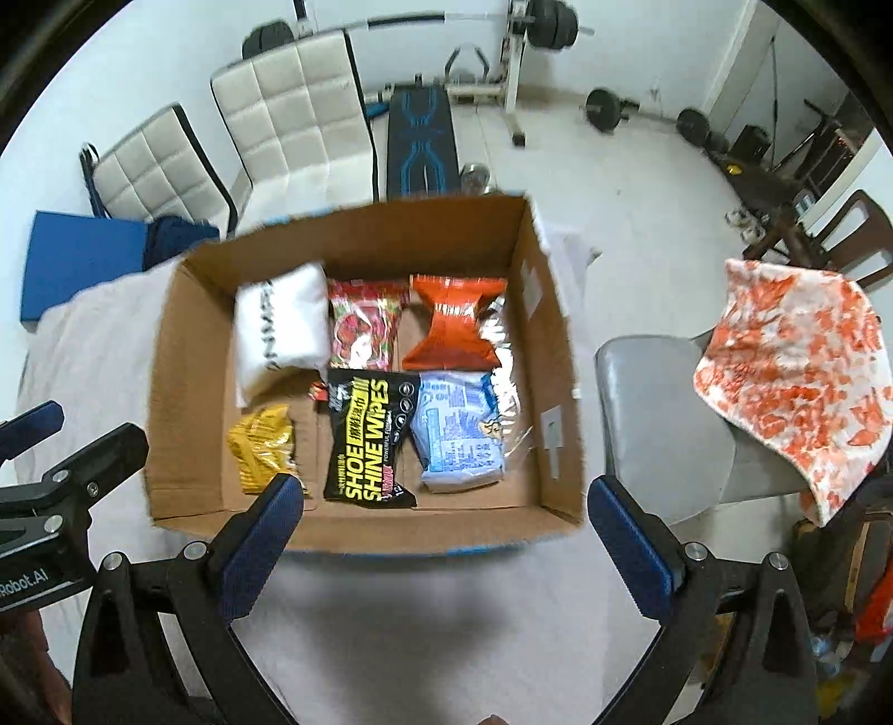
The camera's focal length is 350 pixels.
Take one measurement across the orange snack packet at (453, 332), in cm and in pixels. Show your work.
Actual size ≈ 8.3 cm
Edges: (451, 370), (456, 278)
Size in the image = √((456 - 451)² + (370 - 278)²) = 92 px
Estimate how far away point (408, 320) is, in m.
0.34
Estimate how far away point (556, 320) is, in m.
0.23
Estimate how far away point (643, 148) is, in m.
1.49
